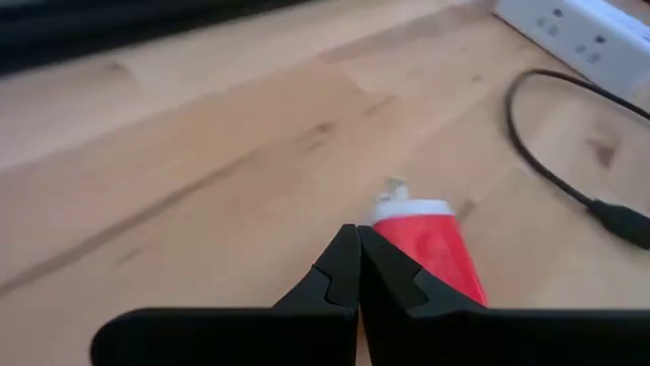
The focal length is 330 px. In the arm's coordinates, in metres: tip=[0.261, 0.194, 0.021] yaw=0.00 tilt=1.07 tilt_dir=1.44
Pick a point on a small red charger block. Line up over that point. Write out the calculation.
Small red charger block: pixel (432, 253)
Going straight down, the gripper lands at: (340, 274)
Offset right in the picture ~ 0.022 m
Offset up in the picture ~ -0.004 m
Picture right, in the arm's axes = (cos(yaw), sin(yaw)) = (cos(0.00), sin(0.00)) = (1.000, 0.000)
Picture up, in the arm's axes = (-sin(yaw), cos(yaw)) = (0.000, 1.000)
Move = offset right * picture right + offset up * picture up = 0.022 * (1.000, 0.000) + (-0.004) * (0.000, 1.000) = (0.022, -0.004) m
Target = tip + move = (0.261, 0.194) + (0.022, -0.004) = (0.283, 0.190) m
Length of the move = sqrt(0.022**2 + (-0.004)**2) = 0.022 m
Lined up before moving (within 0.02 m)? 0.022 >= 0.02, so no
